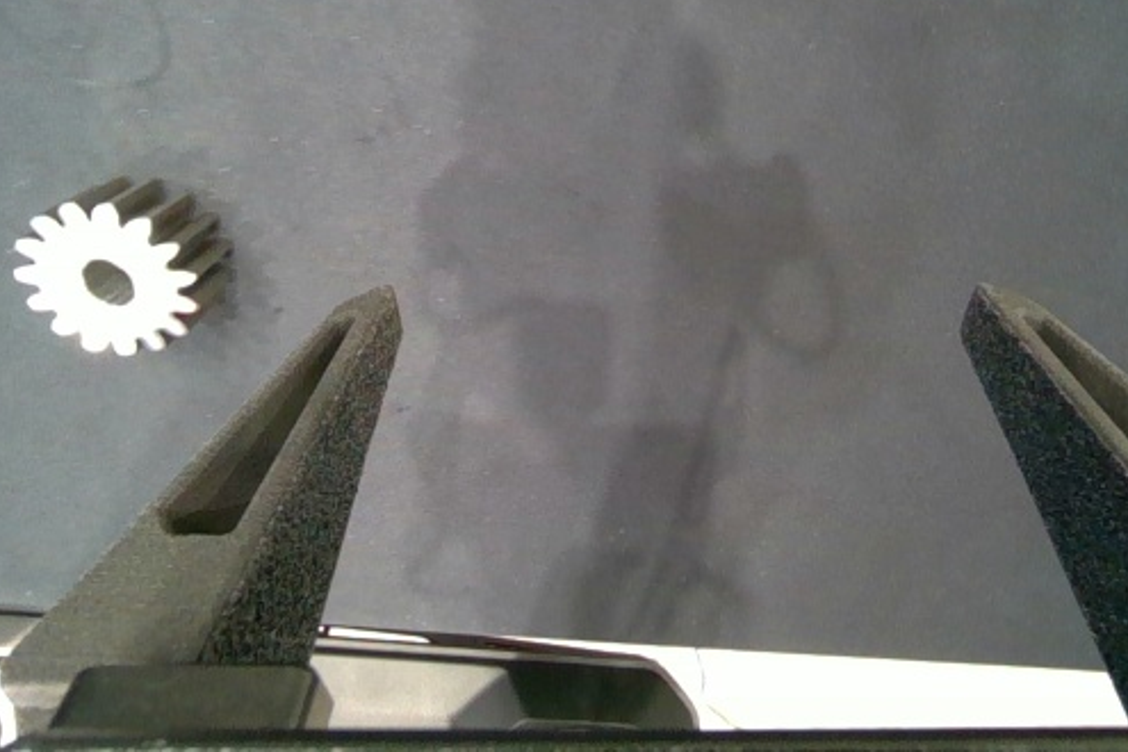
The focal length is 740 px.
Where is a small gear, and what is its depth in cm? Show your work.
Location: (126, 251)
Endpoints: (86, 193), (166, 344)
Apparent size = √((166 - 86)² + (344 - 193)²) = 171 px
Actual size ≈ 5.0 cm
Depth = focal length × actual size / apparent size = 740 × 5.0 / 171 = 21.6 cm
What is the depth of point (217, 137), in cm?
23.5
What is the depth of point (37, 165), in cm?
23.5
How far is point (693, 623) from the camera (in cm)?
35.3
